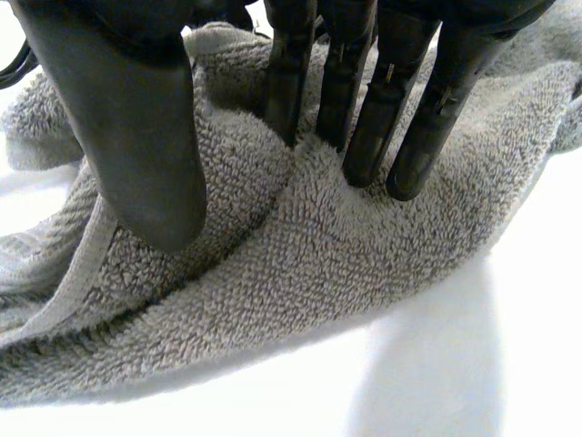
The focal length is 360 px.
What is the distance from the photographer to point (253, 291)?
0.454ft

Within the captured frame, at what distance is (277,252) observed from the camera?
5.50 inches
